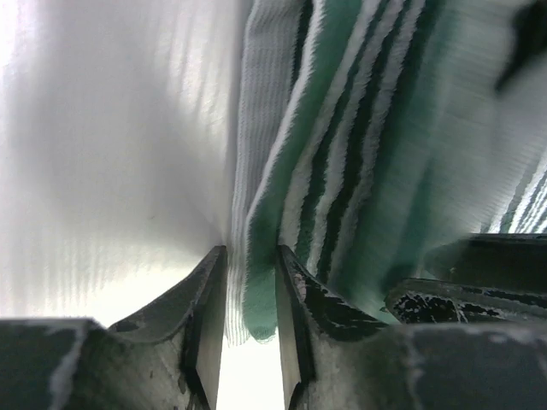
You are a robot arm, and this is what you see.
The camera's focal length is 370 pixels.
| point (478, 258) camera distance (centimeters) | 11 |
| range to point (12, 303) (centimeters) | 12 |
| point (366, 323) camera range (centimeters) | 7 |
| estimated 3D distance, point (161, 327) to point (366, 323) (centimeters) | 4 |
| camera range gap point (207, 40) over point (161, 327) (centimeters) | 4 |
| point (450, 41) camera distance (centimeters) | 13 |
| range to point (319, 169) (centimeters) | 14 |
